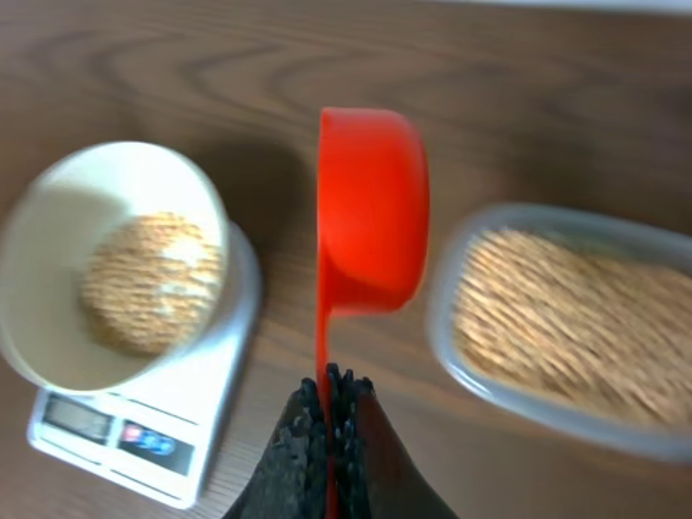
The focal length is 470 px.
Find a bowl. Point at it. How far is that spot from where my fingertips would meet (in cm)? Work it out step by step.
Where the fingertips would meet: at (317, 428), depth ≈ 9.5 cm
Bowl: at (637, 242), depth ≈ 26.6 cm
Forward = object depth - fingertip depth = 26.6 - 9.5 = 17.1 cm
Right of the fingertips ≈ 18.4 cm
Down from the fingertips ≈ -4.3 cm
Distance = sqrt(forward^2 + right^2 + down^2) = sqrt(17.1^2 + 18.4^2 + (-4.3)^2) = 25.5 cm
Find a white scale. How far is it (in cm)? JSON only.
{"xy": [136, 434], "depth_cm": 35.3}
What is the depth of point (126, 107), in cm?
46.6
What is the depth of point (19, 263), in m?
0.329
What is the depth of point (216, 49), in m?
0.460
